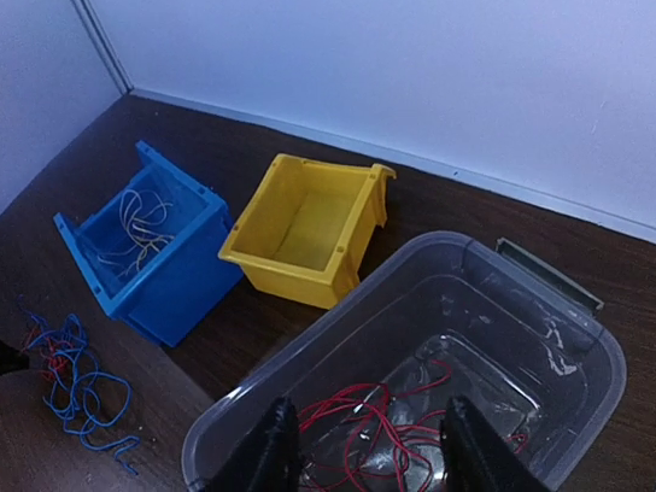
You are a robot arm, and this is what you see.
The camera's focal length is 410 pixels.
**Which side of the image would the grey container at [519, 335] move toward on its way to the smaller yellow bin at [299, 239], the left or the right?**
left

**vertically in the picture, does the grey container at [519, 335] go down or up to reach the smaller yellow bin at [299, 239]?**
up

**If we moved the blue plastic bin at [164, 296] instead of the camera, which way sideways would it need to go to be horizontally centred in the photo?**
right

**Answer farther or closer: relative to the camera, which way must the grey container at [519, 335] move to reach the smaller yellow bin at [299, 239]?**
farther

**Moving the gripper 17 centimetres ahead, are its fingertips left short of the blue plastic bin at [164, 296]? True or false?**
true

